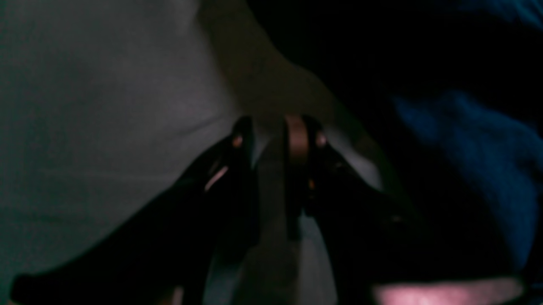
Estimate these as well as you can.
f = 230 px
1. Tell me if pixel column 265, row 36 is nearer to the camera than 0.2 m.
yes
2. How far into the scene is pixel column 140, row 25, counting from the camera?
0.119 m
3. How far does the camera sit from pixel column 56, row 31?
0.116 m
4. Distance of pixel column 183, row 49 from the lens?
0.119 m
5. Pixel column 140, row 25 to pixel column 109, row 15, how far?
0.017 m
